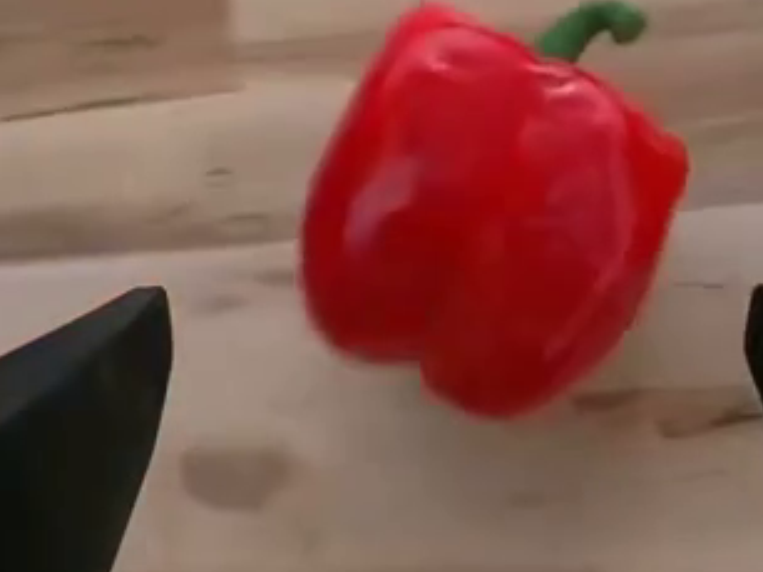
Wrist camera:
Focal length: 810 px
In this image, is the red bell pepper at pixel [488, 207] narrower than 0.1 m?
yes
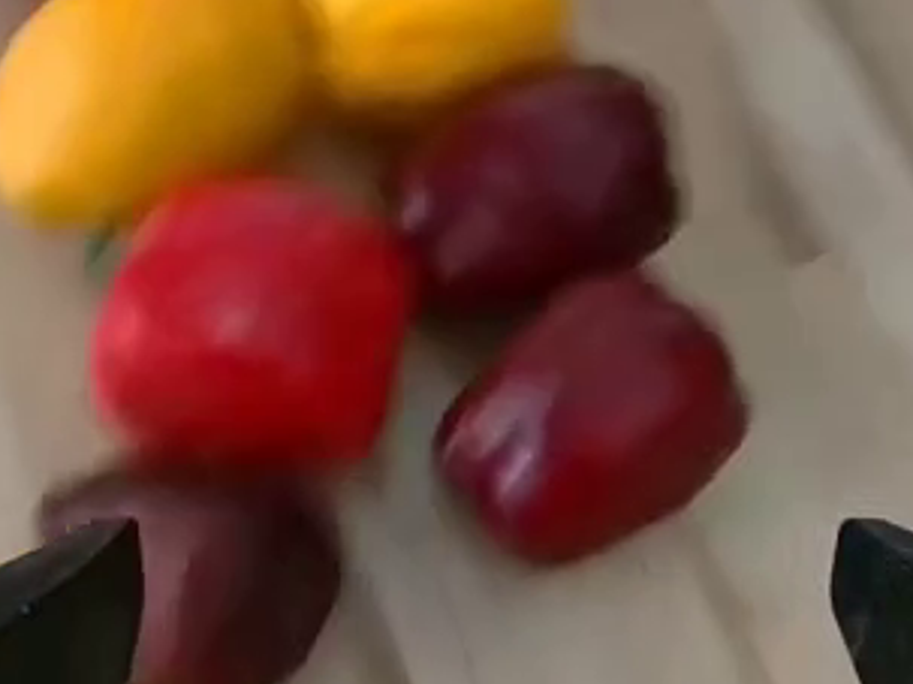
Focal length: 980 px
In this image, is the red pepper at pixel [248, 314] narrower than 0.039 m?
no
